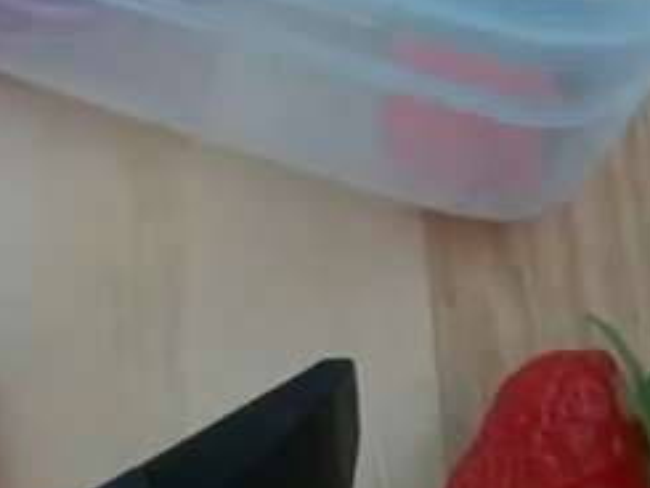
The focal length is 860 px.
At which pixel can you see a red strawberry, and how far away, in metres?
(566, 457), 0.115 metres

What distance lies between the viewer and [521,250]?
0.507ft

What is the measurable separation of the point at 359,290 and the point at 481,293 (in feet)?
0.072

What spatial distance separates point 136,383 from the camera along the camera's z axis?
0.155m

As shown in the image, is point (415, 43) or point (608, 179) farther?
point (608, 179)

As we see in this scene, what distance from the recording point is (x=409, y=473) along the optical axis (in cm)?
14.3

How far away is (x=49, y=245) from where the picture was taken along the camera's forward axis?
168mm

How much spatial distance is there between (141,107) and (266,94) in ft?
0.135

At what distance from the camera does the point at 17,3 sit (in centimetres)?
13.7

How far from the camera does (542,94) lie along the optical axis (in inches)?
3.48

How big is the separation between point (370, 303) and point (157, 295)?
0.037m

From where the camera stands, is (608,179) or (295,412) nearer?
(295,412)

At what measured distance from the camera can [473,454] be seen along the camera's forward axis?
12.9 centimetres

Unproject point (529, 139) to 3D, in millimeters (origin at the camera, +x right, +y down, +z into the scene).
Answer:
(26, -13, 106)

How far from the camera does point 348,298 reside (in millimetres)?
156

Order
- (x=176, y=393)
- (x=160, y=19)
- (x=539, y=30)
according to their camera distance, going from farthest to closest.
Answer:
(x=176, y=393)
(x=160, y=19)
(x=539, y=30)

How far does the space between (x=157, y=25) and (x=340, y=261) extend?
59mm

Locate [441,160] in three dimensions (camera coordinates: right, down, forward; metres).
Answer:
(0.017, -0.012, 0.126)
